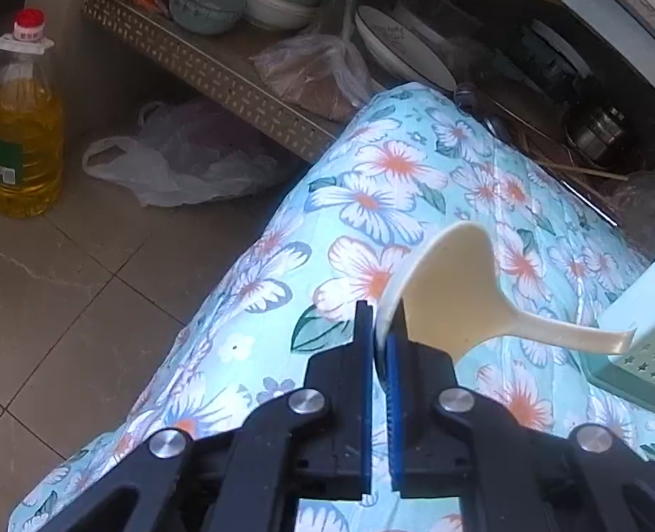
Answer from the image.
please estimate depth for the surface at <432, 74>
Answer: 63.8 cm
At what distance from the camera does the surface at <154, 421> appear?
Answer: 16.5 cm
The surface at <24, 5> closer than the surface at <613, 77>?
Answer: yes
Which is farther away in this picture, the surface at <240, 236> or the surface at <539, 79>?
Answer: the surface at <240, 236>
